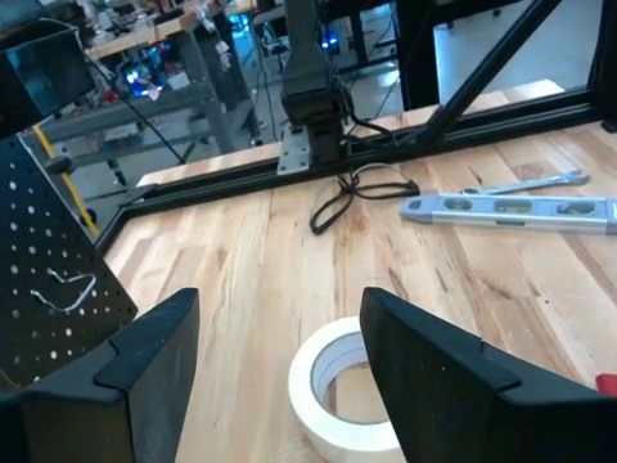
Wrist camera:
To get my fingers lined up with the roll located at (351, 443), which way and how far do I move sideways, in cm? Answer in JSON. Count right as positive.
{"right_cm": 5.4}
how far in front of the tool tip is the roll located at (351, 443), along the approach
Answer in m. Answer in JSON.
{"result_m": 0.108}
